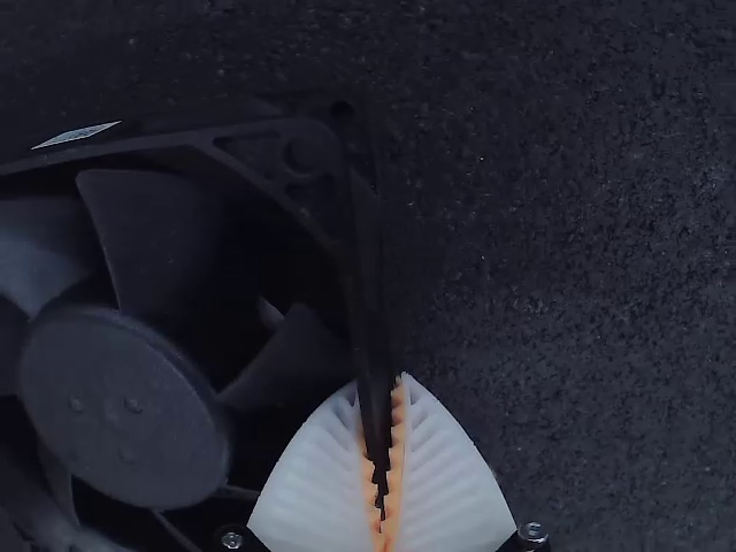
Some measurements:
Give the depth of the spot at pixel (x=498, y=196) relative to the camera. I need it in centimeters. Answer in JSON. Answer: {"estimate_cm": 10.9}
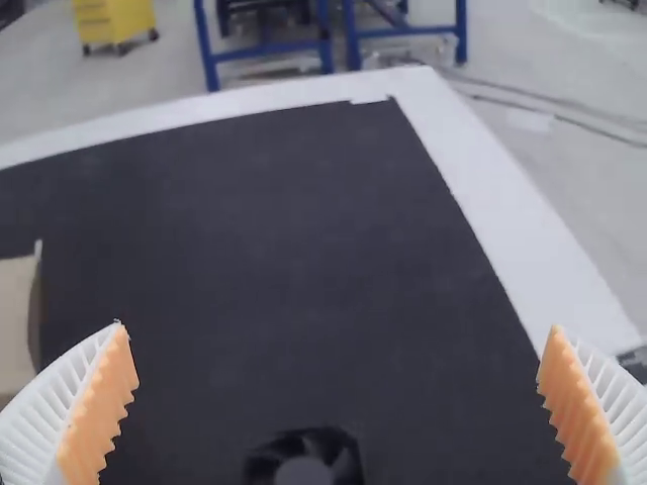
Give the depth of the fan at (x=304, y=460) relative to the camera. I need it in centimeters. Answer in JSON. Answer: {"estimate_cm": 39.3}
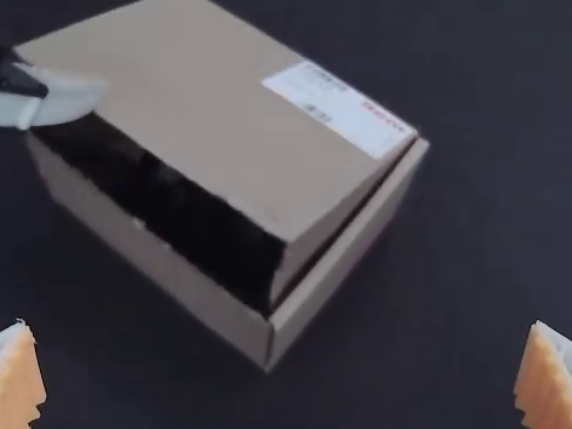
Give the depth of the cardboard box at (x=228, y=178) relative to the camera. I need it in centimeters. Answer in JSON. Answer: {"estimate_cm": 28.5}
